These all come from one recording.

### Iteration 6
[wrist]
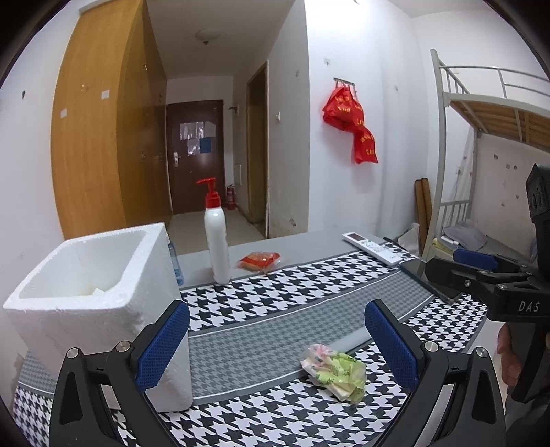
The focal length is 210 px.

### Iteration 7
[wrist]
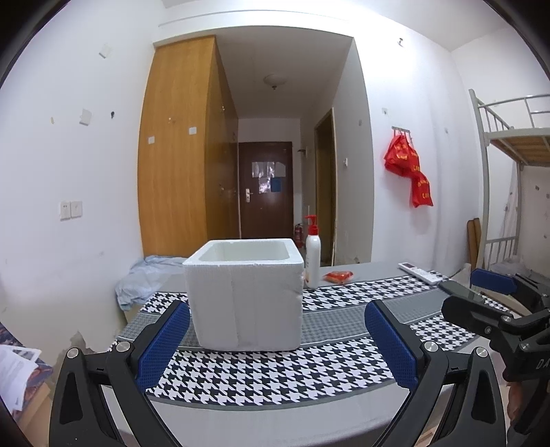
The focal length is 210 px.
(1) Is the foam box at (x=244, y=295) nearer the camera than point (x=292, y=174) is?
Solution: Yes
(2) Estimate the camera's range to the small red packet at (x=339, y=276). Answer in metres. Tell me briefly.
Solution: Approximately 0.598 metres.
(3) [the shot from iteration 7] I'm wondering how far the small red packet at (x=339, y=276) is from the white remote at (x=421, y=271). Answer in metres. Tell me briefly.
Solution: ~0.296 metres
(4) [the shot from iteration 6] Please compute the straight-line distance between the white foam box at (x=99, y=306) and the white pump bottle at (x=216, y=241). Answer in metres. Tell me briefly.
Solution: Best guess: 0.272 metres.
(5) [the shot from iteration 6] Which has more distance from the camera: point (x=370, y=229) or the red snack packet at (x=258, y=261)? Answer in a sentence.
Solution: Point (x=370, y=229) is deeper.
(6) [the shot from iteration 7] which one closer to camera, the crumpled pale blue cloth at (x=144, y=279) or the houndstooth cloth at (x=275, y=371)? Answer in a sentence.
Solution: The houndstooth cloth is closest.
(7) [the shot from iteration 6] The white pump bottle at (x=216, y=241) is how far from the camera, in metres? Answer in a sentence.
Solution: I'd estimate 0.364 metres.
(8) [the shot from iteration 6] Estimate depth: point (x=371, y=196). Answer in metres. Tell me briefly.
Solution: 1.668 metres.
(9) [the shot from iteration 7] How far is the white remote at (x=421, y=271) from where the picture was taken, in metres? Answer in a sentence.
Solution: It's 0.578 metres away.
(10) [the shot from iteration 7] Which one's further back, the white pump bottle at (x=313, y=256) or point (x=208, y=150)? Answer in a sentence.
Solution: Point (x=208, y=150) is the farther one.
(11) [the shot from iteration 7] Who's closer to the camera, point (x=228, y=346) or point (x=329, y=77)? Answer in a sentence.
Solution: That would be point (x=228, y=346).
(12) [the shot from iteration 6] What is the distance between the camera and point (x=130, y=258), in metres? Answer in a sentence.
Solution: The depth is 0.231 metres.
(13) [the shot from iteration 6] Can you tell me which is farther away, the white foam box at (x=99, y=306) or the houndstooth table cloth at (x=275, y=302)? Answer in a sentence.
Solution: The houndstooth table cloth is deeper.
